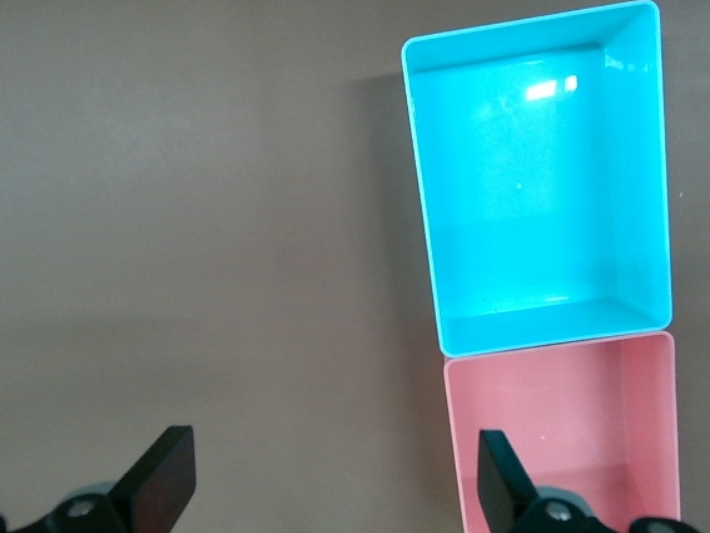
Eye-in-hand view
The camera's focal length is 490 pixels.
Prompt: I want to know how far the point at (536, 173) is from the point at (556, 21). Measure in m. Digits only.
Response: 0.16

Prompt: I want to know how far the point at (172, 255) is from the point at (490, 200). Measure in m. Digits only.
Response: 0.38

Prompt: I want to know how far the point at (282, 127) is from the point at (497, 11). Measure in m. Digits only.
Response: 0.27

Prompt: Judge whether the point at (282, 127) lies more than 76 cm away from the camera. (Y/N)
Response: N

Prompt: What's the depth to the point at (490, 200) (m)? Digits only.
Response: 0.56

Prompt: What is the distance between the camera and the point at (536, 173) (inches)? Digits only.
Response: 22

